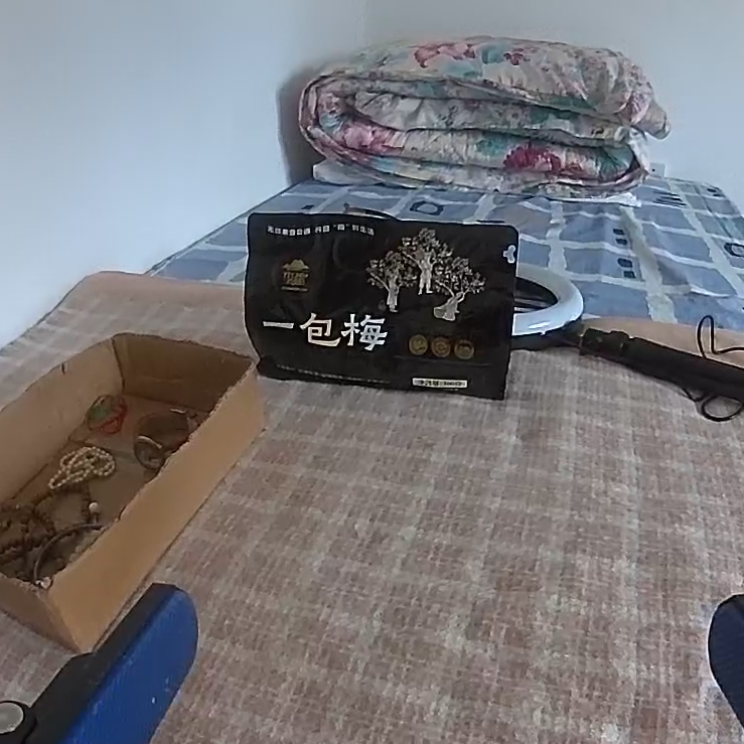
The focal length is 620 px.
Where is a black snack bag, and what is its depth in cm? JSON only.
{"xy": [349, 297], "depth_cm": 52.0}
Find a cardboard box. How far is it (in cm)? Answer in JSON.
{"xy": [19, 447], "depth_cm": 40.4}
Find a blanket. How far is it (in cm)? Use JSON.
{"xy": [478, 111], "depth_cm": 114.1}
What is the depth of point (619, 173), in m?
1.160
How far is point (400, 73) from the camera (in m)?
1.089
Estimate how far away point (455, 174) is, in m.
1.214
